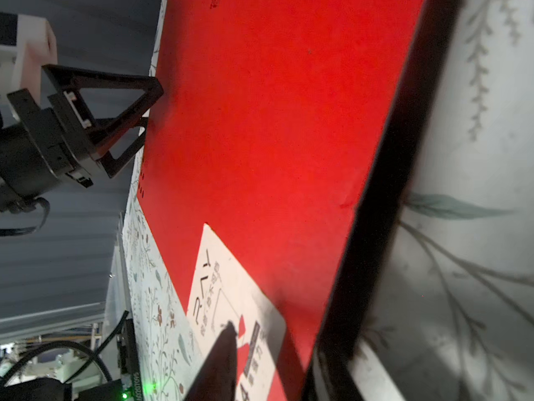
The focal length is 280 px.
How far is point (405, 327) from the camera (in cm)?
8.3
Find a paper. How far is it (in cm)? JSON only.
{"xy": [228, 298], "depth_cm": 13.0}
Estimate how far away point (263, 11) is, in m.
0.12
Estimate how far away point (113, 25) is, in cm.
38.1
